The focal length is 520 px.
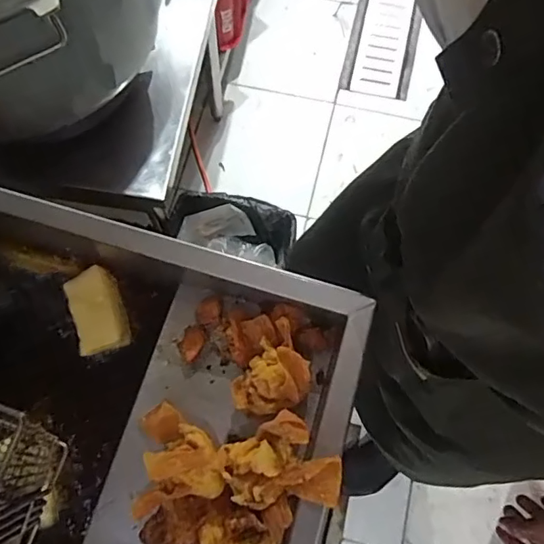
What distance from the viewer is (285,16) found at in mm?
1839

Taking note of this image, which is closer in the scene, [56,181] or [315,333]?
[315,333]

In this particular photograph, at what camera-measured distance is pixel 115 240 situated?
56.7 cm

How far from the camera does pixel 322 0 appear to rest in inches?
73.49

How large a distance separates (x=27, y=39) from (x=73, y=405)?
448mm

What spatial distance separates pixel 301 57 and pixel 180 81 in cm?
90.7

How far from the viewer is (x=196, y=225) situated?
3.727 feet

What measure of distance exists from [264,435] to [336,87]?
4.849 ft

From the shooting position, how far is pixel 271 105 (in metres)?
1.720

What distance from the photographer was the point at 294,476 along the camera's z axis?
1.638 feet

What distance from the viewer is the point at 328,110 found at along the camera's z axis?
1723 mm

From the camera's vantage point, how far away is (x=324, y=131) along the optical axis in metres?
1.699

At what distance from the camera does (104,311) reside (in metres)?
0.636

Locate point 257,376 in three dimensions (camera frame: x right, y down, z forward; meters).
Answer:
(-0.017, 0.112, 0.557)

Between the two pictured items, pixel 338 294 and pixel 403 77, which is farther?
pixel 403 77

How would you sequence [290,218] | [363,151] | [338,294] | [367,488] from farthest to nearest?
[363,151] > [367,488] > [290,218] > [338,294]

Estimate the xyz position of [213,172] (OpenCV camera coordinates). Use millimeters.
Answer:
(-188, -317, 1616)

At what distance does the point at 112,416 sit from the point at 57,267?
21.1 cm

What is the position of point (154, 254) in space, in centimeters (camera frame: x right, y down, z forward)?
(-13.0, -2.0, 55.7)

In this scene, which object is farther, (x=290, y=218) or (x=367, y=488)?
(x=367, y=488)

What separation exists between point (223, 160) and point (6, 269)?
103.3 cm

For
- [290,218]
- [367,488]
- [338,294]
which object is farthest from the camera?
[367,488]

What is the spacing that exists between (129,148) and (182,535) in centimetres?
72.7
